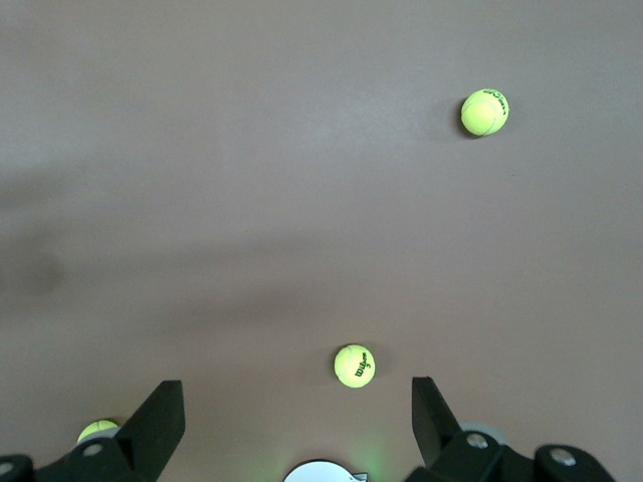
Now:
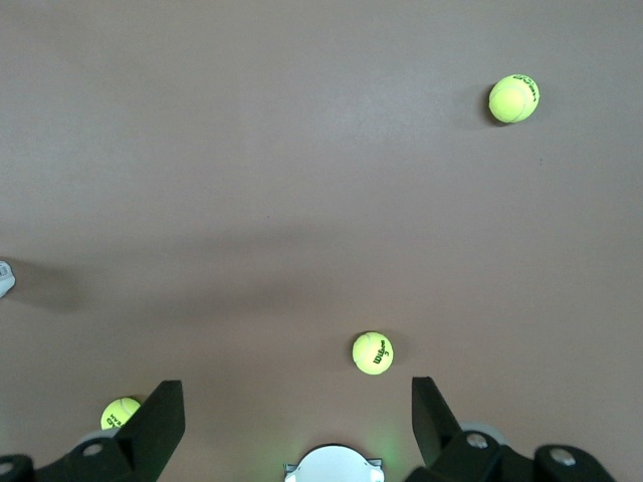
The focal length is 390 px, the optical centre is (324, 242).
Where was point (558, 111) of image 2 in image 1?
[527, 124]
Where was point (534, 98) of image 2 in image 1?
[504, 112]
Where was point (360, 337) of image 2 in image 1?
[341, 350]
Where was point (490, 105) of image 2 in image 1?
[463, 119]
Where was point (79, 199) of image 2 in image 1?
[53, 217]
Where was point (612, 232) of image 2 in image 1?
[583, 239]
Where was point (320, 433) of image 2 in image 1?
[305, 448]
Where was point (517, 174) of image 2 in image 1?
[491, 185]
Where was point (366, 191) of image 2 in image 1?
[344, 204]
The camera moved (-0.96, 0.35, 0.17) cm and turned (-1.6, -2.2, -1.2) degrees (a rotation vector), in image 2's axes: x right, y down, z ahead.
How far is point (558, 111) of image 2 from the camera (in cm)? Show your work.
Same point in image 1: (527, 124)
Lens distortion: small
With the camera's turn undone = (527, 124) rotated by (1.6, 2.2, 1.2) degrees = (551, 114)
Disparity in x = 551 − 558 = -7 px, too small to triangulate
Depth by eye ≈ 60.0 cm
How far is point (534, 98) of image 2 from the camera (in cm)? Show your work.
Same point in image 1: (504, 112)
Lens distortion: small
With the camera's turn undone = (504, 112) rotated by (1.6, 2.2, 1.2) degrees = (527, 101)
Disparity in x = 527 − 534 = -7 px, too small to triangulate
Depth by eye ≈ 54.9 cm
